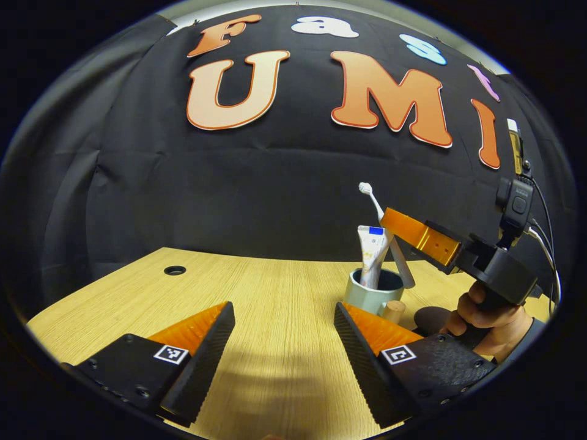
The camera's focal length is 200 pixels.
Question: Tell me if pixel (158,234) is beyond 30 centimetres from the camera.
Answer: Yes

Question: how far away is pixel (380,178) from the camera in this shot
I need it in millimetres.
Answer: Close to 472 millimetres.

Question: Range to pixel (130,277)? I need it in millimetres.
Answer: 348 millimetres, roughly.

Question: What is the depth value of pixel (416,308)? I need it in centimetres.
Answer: Around 31.1 centimetres.

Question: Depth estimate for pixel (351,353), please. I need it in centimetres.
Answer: Roughly 9.5 centimetres.

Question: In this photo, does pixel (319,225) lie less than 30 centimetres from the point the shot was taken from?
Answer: No

